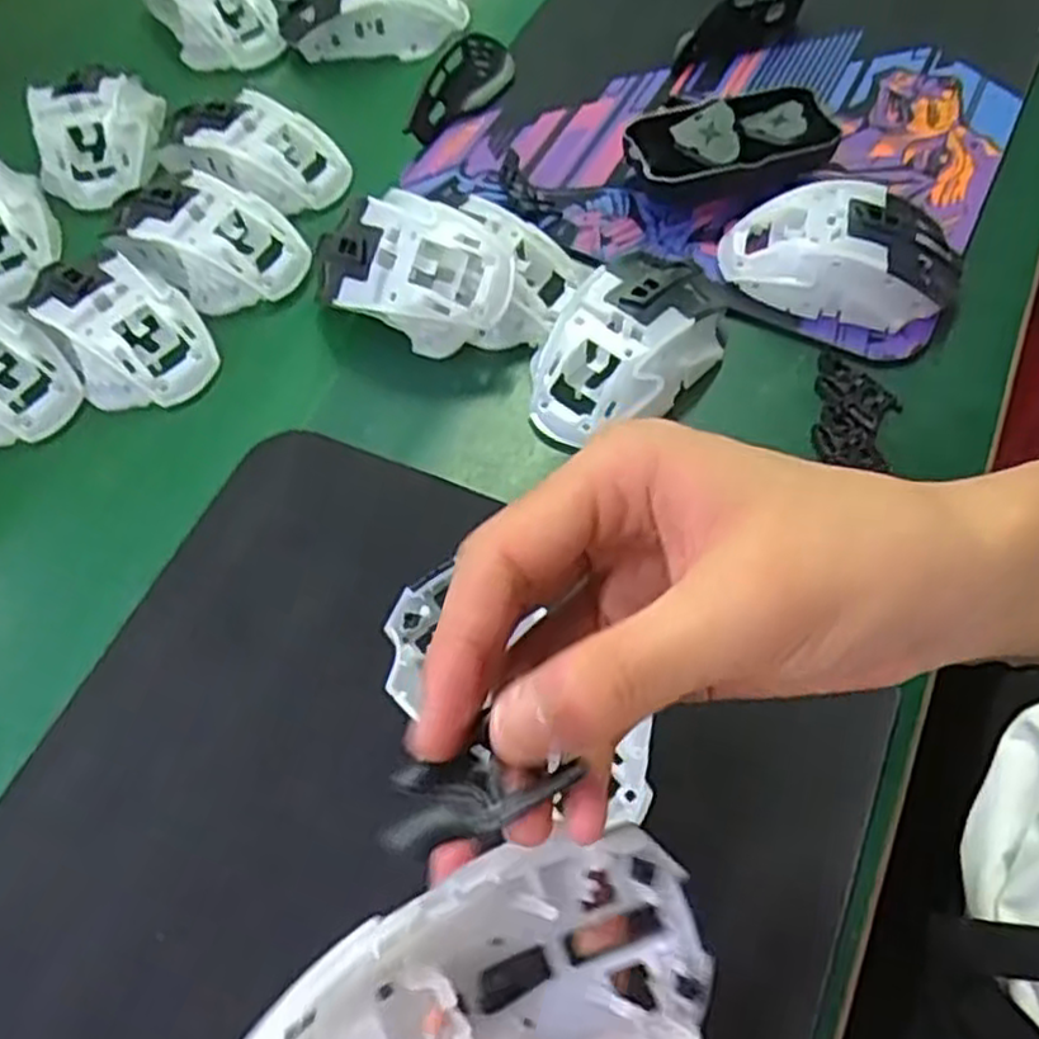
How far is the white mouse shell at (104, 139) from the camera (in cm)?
51.6
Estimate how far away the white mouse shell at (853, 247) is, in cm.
45.2
